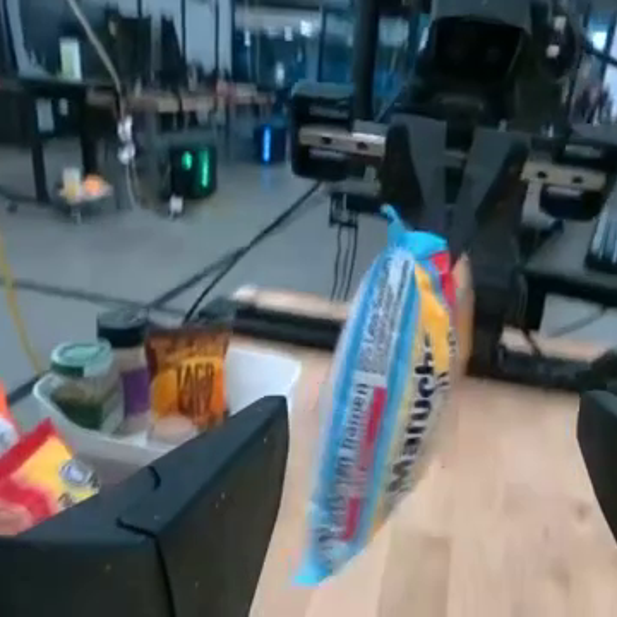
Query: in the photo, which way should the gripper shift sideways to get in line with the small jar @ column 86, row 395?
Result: left
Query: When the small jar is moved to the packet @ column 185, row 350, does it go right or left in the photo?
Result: right
